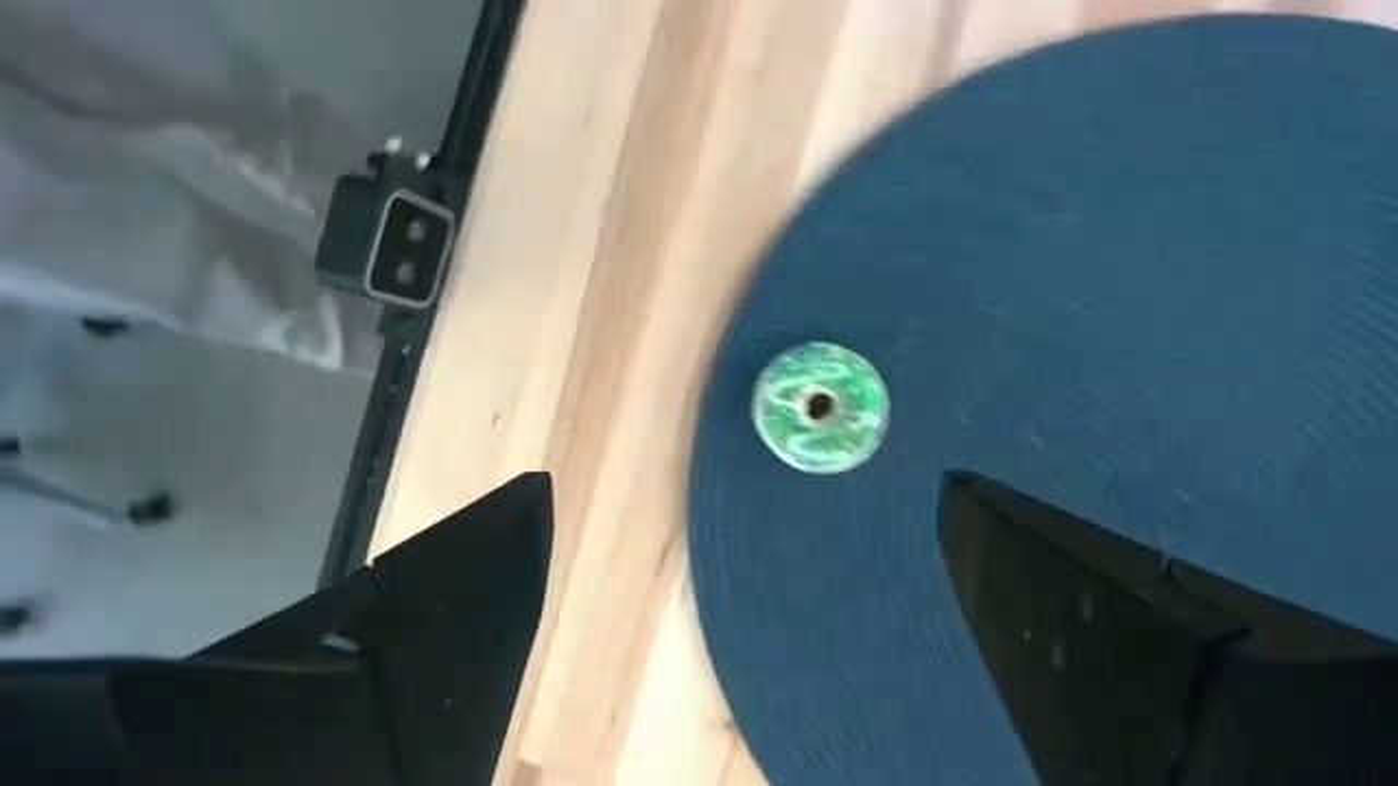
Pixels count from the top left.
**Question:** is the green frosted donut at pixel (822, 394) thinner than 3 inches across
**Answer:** yes

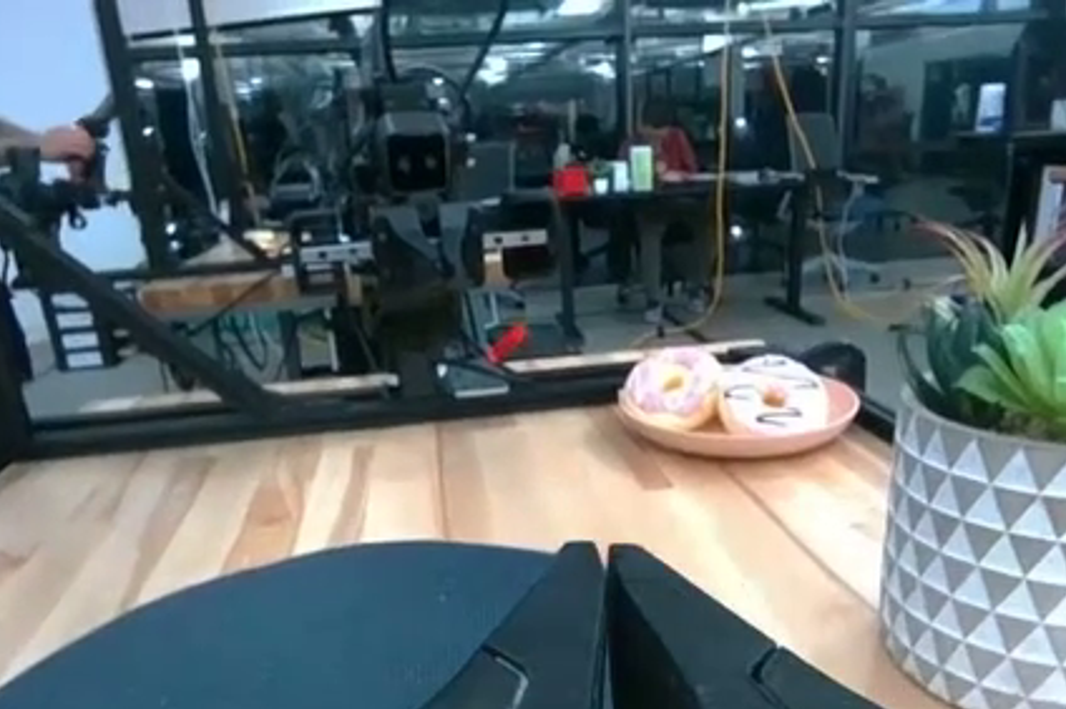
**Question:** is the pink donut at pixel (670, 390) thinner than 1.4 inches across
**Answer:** no

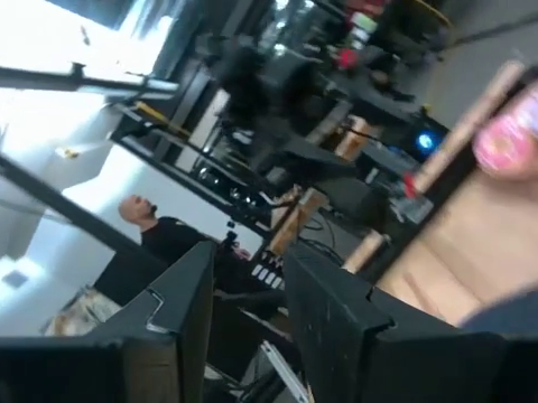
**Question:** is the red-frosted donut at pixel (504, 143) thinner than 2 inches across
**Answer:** no

